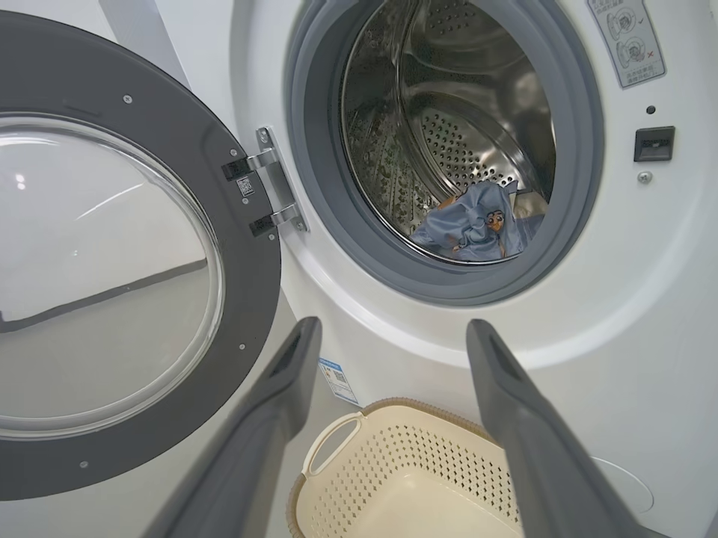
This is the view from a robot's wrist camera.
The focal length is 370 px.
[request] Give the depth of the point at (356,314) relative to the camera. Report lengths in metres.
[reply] It's 0.503 metres away.
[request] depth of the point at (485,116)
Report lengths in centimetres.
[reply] Looks like 57.0 centimetres.
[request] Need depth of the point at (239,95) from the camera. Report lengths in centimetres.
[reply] I'd say 42.0 centimetres.
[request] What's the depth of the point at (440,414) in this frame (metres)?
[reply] Looks like 0.458 metres.
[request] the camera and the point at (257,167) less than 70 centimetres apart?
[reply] yes
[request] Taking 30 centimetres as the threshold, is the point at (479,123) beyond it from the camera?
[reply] yes
